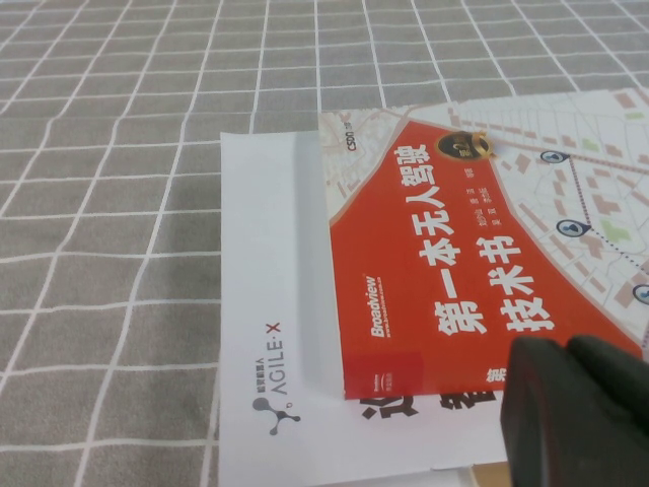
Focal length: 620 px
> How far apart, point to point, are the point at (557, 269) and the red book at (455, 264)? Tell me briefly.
Close to 1.6 inches.
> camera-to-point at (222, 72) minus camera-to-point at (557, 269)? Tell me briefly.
The point at (222, 72) is 9.5 inches farther back.
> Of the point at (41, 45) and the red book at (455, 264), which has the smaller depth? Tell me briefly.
The red book at (455, 264) is closest.
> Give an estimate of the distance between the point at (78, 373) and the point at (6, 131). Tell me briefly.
Around 9.9 inches.
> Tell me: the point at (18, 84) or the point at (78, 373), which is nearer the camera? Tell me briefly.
The point at (78, 373) is nearer the lens.
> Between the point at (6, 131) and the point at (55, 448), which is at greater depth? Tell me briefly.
The point at (6, 131) is deeper.
